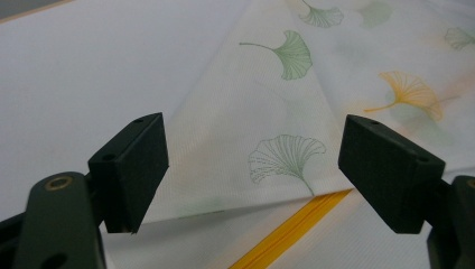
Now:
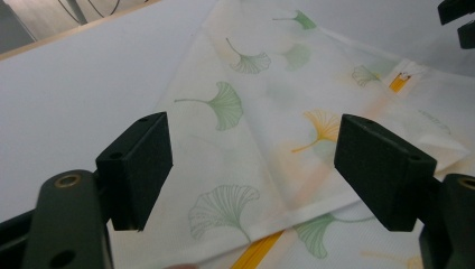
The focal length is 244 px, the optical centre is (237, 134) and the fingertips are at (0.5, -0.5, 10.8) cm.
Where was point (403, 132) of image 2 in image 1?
out of view
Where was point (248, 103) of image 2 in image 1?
[317, 56]
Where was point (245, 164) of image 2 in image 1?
[312, 116]
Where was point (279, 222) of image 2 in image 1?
[346, 180]
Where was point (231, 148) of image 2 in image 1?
[296, 99]
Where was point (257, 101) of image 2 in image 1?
[326, 56]
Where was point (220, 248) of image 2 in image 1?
[280, 196]
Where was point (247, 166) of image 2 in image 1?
[313, 119]
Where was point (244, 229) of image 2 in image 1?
[307, 181]
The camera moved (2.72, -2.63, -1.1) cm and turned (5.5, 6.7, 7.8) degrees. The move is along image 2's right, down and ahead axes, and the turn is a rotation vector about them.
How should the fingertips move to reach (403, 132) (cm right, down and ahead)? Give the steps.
In image 1: out of view, so can't triangulate
Depth by eye ~ 22.3 cm
Right of the camera = (x - centre x) * depth / focal length = (403 - 237) * 22.3 / 244 = 15.2 cm
Down from the camera = (y - centre y) * depth / focal length = (132 - 134) * 22.3 / 244 = -0.2 cm
Offset = (right, down, depth) - fingertips = (15.2, -0.2, 22.3) - (0.5, -0.5, 10.8) = (14.7, 0.3, 11.5) cm
Is that point where the fingertips would close? no
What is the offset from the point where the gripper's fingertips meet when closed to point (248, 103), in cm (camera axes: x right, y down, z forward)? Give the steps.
In image 1: (317, 56)
Lens distortion: small
Without the rotation = (317, 56) rotated by (-5.5, -6.7, -7.8) degrees = (276, 75)
Parallax in x = 276 - 248 = 28 px
Pixels from centre = 276 - 237 = 39 px
Depth = (focal length * move right - pixels from centre * move ahead) / parallax = (244 * 2.72 - 39 * (-1.1)) / 28 = (663.68 - (-42.9)) / 28 = 706.58 / 28 = 25.2 cm
Right of the camera = (x - centre x) * depth / focal length = (248 - 237) * 25.2 / 244 = 1.1 cm
Down from the camera = (y - centre y) * depth / focal length = (103 - 134) * 25.2 / 244 = -3.2 cm
Offset = (right, down, depth) - fingertips = (1.1, -3.2, 25.2) - (0.5, -0.5, 10.8) = (0.6, -2.7, 14.4) cm
Is that point where the fingertips would close? no
